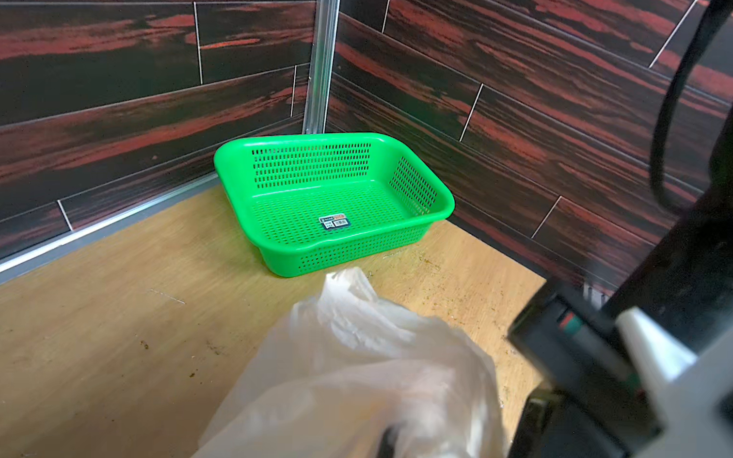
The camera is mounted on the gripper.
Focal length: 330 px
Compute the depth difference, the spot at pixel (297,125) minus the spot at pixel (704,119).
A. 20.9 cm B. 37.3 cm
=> B
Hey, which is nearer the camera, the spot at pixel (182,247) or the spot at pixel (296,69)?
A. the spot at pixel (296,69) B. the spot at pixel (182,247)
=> B
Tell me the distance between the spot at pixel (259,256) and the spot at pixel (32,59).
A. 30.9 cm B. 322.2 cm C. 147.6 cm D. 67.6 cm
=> A
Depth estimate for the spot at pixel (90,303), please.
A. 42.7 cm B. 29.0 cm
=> A
